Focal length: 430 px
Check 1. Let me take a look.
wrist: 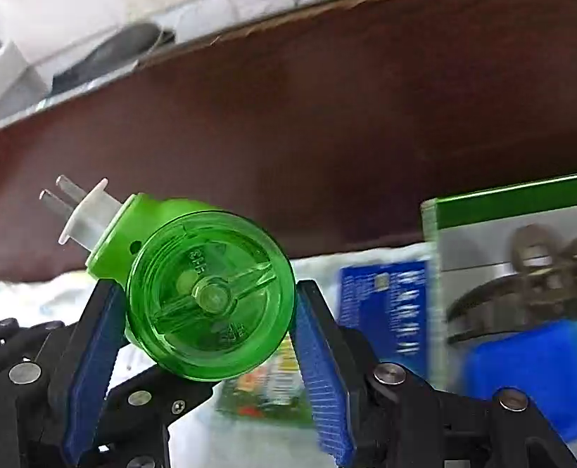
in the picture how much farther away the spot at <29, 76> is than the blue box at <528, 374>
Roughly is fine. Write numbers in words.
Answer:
Fifty-eight centimetres
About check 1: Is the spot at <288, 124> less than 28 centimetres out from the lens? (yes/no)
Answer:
Yes
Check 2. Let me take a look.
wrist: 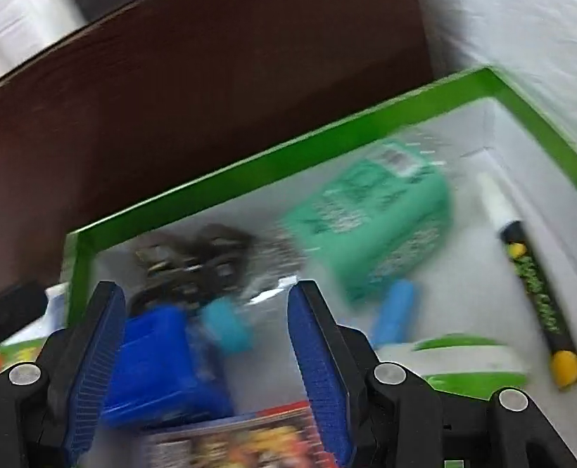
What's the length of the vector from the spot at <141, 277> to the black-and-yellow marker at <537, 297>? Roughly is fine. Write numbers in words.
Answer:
Twenty-three centimetres
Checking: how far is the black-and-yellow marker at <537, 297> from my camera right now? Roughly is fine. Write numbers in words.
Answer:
Twenty centimetres
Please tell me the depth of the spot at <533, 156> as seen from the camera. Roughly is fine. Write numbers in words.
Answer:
Twenty-two centimetres
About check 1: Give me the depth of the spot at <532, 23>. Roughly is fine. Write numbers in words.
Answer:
Fourteen centimetres
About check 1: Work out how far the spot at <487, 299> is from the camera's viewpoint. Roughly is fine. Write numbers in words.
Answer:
Twenty-one centimetres
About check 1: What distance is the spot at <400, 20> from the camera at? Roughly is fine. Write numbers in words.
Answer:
Fifteen centimetres
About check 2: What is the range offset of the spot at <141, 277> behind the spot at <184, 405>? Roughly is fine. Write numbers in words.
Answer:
Eight centimetres
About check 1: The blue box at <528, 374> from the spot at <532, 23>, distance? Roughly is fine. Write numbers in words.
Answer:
Fourteen centimetres
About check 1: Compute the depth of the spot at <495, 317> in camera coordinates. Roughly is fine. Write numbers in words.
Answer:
Twenty-one centimetres
